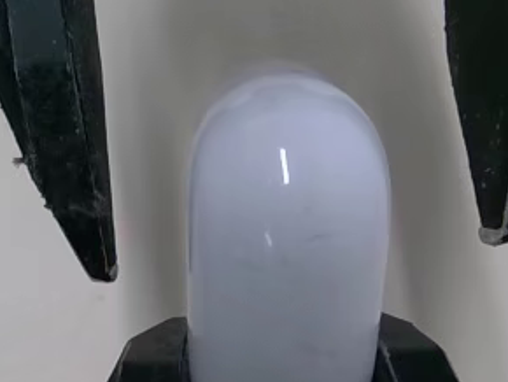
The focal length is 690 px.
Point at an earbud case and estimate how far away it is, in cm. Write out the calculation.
Pixel: (286, 298)
Endpoints: (187, 297), (382, 302)
Apparent span = √((382 - 187)² + (302 - 297)²) = 195 px
Real span ≈ 2.1 cm
Distance = focal length · real span / apparent span = 690 · 2.1 / 195 = 7.4 cm
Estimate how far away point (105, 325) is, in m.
0.16
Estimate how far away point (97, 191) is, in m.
0.09
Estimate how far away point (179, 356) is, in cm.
7.8
